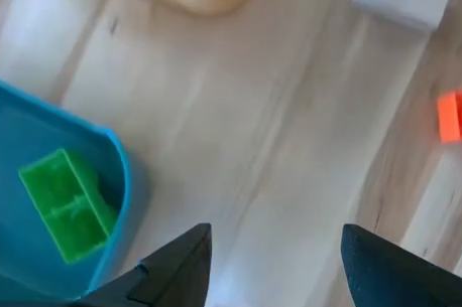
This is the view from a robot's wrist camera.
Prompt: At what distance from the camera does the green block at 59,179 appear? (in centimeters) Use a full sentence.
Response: From the viewpoint of this photo, the green block at 59,179 is 20.3 centimeters away.

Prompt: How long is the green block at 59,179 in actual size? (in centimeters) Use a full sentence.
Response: Lengthwise, the green block at 59,179 comes in at around 6.4 centimeters.

